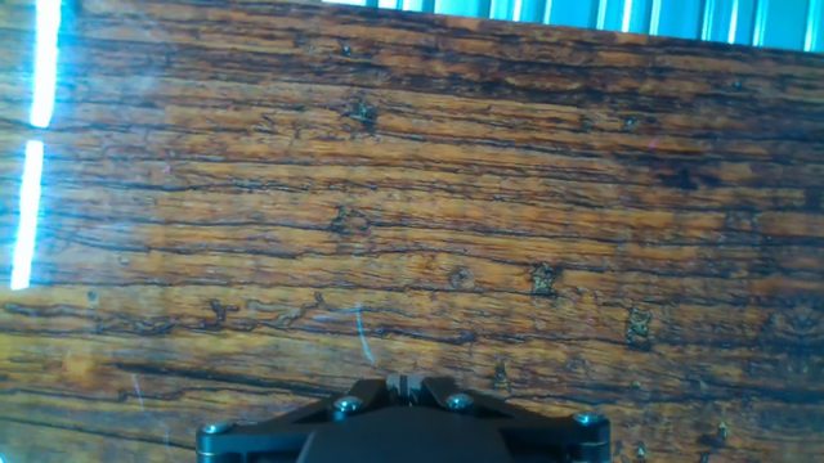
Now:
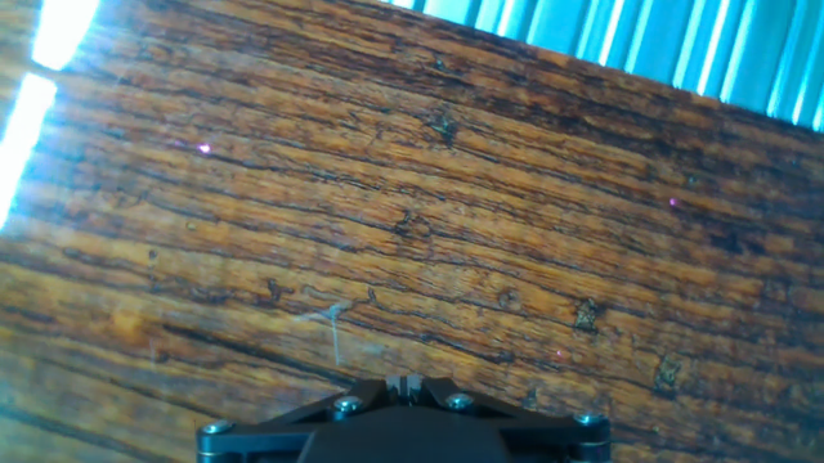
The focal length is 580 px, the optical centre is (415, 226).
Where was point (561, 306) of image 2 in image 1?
[516, 276]
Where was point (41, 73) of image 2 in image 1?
out of view
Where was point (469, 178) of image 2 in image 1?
[397, 162]
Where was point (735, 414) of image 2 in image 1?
[718, 354]
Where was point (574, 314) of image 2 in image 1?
[531, 281]
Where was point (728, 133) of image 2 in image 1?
[661, 66]
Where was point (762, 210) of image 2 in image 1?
[711, 139]
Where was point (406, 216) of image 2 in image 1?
[340, 212]
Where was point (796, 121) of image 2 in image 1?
[732, 40]
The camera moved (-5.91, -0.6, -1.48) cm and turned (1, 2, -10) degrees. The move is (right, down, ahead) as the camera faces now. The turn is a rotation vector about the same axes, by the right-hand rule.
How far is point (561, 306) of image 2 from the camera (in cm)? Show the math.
In image 1: (516, 276)
Lens distortion: small
Corrected for the turn = (516, 276) rotated by (-1, -2, 10) degrees = (484, 301)
Shift in x = 484 - 561 = -77 px
Pixels from centre = 484 - 415 = 69 px
Depth = (focal length * move right - pixels from centre * move ahead) / shift = (580 * (-5.91) - 69 * (-1.48)) / (-77) = (-3427.8 - (-102.12)) / (-77) = -3325.68 / (-77) = 43.2 cm
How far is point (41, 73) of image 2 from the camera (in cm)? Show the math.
In image 1: out of view, so can't triangulate
Depth: about 40.5 cm
